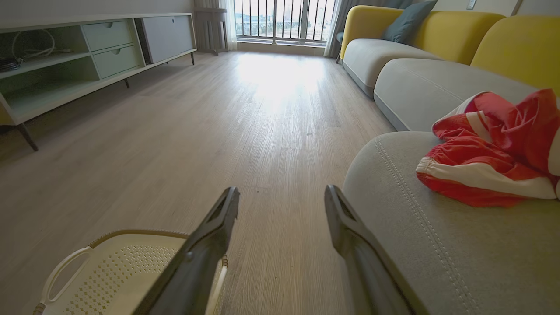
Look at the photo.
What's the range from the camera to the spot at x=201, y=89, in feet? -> 5.9
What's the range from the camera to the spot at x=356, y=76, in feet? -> 6.5
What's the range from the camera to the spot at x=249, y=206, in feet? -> 2.4
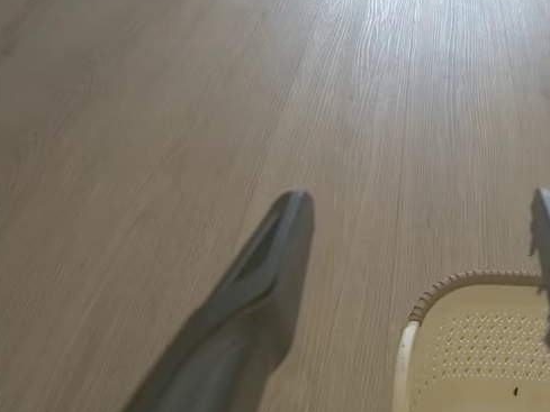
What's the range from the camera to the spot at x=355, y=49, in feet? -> 3.1
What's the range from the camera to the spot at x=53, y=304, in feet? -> 2.2
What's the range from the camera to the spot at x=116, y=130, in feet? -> 2.7
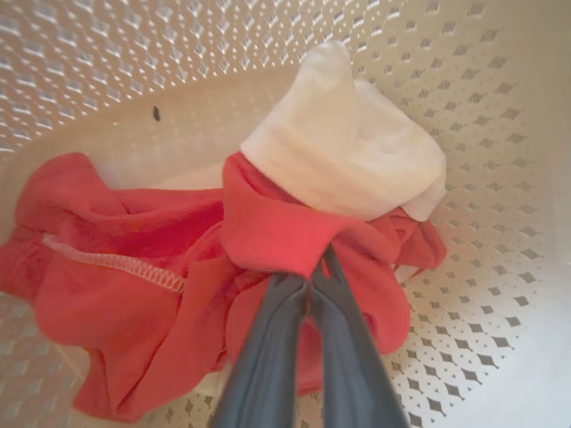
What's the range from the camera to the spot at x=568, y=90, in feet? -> 0.3
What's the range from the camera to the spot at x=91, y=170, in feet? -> 0.6
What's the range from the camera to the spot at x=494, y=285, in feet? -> 0.5
